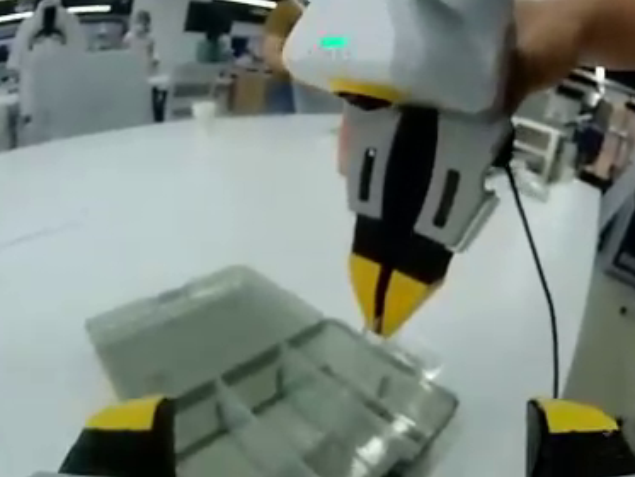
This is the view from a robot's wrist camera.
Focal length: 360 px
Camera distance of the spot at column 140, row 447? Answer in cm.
7.7 centimeters
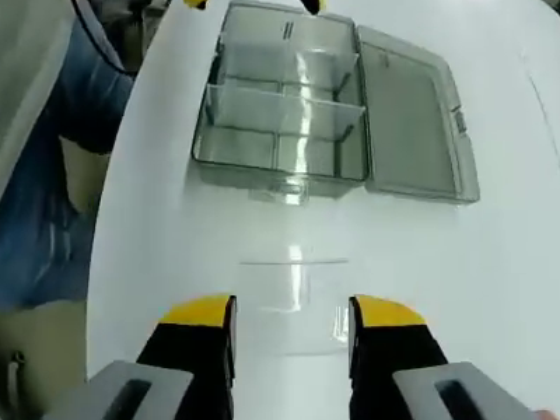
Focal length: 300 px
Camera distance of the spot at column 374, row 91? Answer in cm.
24.0 centimeters
